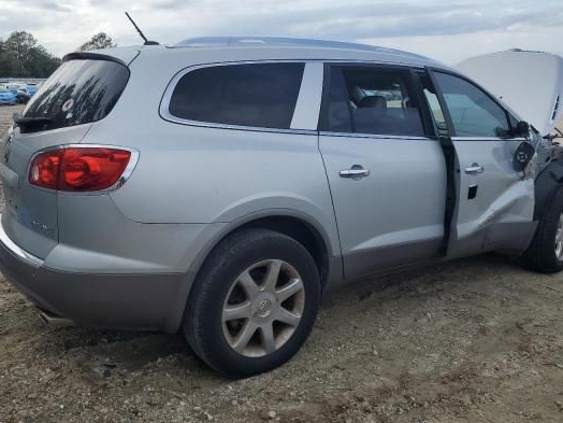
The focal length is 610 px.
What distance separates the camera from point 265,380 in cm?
324

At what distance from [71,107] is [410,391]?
7.32 feet

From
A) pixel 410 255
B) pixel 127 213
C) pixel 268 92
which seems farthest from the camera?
pixel 410 255

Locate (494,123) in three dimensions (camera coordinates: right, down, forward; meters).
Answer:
(1.60, -0.66, 4.54)

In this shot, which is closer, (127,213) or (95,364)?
(127,213)

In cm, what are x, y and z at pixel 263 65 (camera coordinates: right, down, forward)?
(-10, -80, 330)

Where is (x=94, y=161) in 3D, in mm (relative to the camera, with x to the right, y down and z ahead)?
(-835, -221, 2715)

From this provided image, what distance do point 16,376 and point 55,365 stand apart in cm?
20

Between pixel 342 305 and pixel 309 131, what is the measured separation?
58.9 inches

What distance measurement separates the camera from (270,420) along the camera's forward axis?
288cm

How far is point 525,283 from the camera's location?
4858mm

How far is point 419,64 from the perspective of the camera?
4.09 m

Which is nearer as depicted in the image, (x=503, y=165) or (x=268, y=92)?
(x=268, y=92)

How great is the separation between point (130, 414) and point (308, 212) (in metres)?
1.33

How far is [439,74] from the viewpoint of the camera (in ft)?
13.9

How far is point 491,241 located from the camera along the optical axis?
4506 millimetres

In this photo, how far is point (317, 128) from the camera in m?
3.39

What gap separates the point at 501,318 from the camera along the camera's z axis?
4147 millimetres

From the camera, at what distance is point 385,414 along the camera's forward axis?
2945mm

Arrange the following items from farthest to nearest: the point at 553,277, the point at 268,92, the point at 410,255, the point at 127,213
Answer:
the point at 553,277 → the point at 410,255 → the point at 268,92 → the point at 127,213

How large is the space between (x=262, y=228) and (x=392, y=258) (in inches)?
41.1

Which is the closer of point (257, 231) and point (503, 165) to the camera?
point (257, 231)

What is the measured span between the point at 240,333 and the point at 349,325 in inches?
42.2
